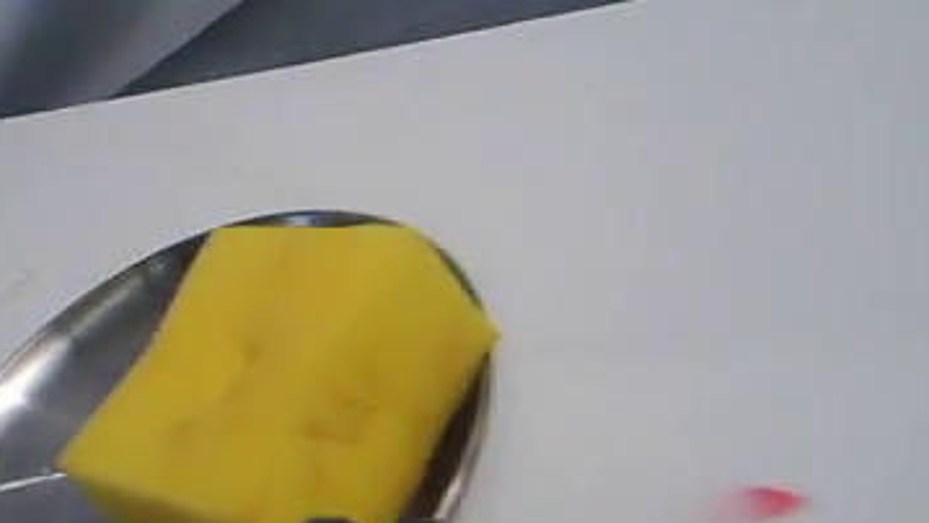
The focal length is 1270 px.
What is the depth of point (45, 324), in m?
0.602
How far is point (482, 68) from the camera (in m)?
0.646
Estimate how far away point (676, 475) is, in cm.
43.3
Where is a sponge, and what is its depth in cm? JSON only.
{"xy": [309, 366], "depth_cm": 43.1}
